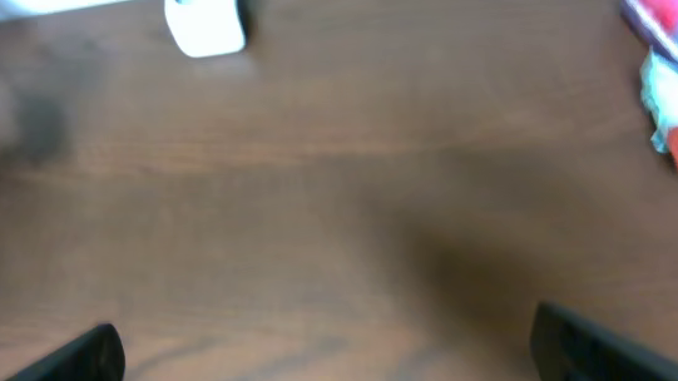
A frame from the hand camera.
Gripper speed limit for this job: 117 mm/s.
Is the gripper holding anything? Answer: No, nothing is visible between the fingers.
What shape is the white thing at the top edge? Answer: The part in view is roughly rectangular with rounded corners.
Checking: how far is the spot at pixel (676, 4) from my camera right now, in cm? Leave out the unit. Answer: 39.7
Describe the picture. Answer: A blurry view of a brown wood-like surface, with dark gripper fingertips at the bottom corners, a white object at the top left and a colourful item at the right edge.
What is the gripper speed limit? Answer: 117 mm/s
